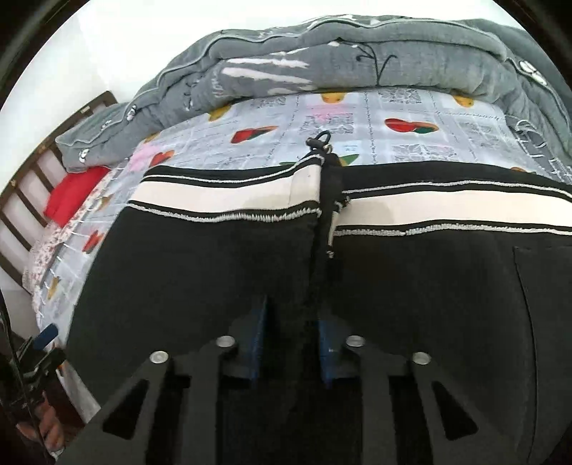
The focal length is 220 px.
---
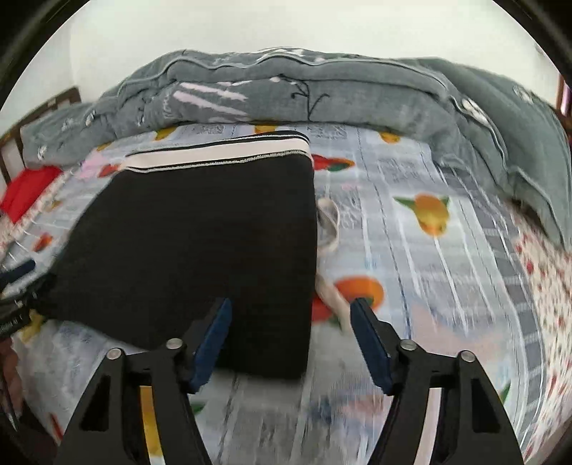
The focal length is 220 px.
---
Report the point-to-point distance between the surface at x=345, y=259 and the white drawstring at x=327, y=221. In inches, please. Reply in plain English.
The actual distance between the surface at x=345, y=259 and the white drawstring at x=327, y=221 is close to 1.7 inches.

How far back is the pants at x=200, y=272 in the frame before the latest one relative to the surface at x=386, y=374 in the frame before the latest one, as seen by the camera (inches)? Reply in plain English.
The range offset of the pants at x=200, y=272 in the frame before the latest one beyond the surface at x=386, y=374 in the frame before the latest one is 3.3 inches.

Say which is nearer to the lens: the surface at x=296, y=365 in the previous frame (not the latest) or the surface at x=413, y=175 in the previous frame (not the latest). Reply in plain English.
The nearer to the camera, of the surface at x=296, y=365 in the previous frame (not the latest) and the surface at x=413, y=175 in the previous frame (not the latest), is the surface at x=296, y=365 in the previous frame (not the latest).

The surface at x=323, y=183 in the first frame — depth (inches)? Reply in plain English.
The surface at x=323, y=183 in the first frame has a depth from the camera of 5.4 inches.

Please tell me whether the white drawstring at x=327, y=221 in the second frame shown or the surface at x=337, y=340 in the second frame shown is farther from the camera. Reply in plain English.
Of the pair the white drawstring at x=327, y=221 in the second frame shown and the surface at x=337, y=340 in the second frame shown, the one farther out is the white drawstring at x=327, y=221 in the second frame shown.

